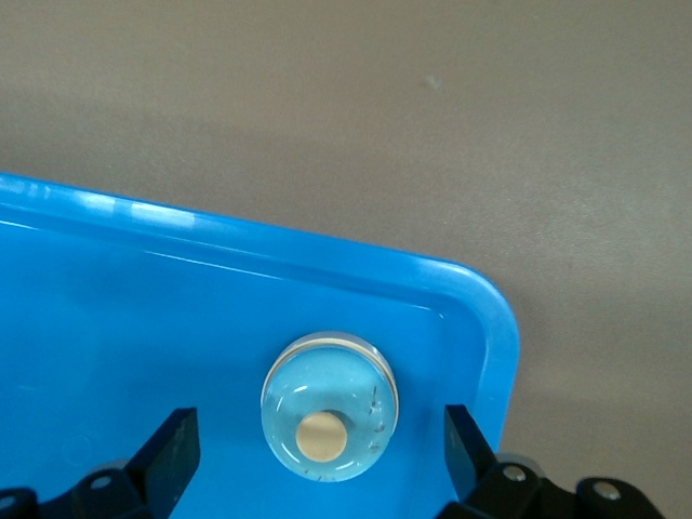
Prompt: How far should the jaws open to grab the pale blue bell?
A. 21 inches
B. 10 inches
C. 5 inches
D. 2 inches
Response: D

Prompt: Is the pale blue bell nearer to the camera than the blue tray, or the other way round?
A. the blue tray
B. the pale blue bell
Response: B

